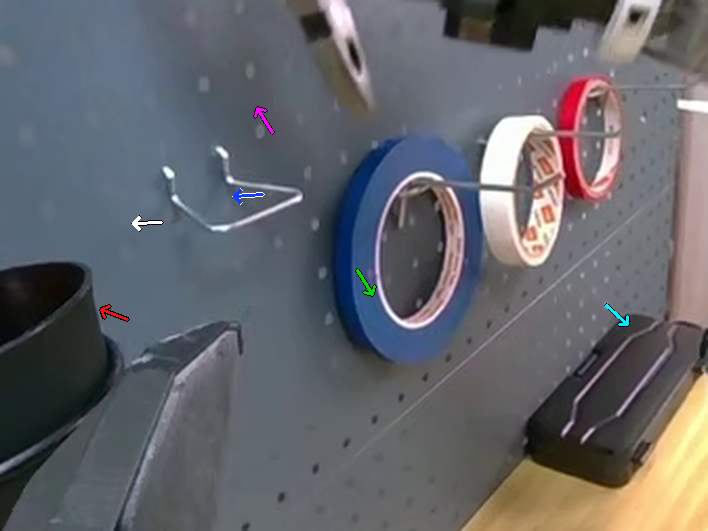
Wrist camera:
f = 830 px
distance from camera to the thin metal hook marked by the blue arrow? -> About 340 mm.
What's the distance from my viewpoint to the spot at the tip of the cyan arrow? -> The depth is 707 mm.
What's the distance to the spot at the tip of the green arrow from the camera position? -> I'd estimate 397 mm.
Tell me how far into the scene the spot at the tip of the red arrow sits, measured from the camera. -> Approximately 299 mm.
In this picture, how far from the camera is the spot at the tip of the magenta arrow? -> Its depth is about 342 mm.
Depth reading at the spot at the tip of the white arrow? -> That's 304 mm.
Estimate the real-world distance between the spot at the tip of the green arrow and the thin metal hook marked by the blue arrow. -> Roughly 91 mm.
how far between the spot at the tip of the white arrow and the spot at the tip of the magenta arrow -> I get 73 mm.
